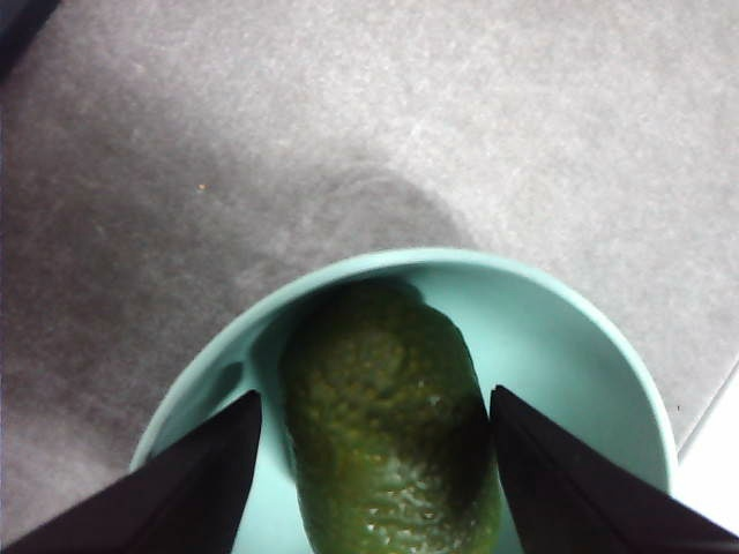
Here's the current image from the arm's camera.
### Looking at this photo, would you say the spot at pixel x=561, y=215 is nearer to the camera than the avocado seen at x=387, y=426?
no

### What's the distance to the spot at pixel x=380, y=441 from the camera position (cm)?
10.1 centimetres

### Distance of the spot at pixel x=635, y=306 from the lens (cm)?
18.1 centimetres

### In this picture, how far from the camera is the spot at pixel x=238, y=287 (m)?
0.154 metres

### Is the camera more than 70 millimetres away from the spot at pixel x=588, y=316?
yes

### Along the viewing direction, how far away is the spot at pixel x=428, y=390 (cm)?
10.6 centimetres

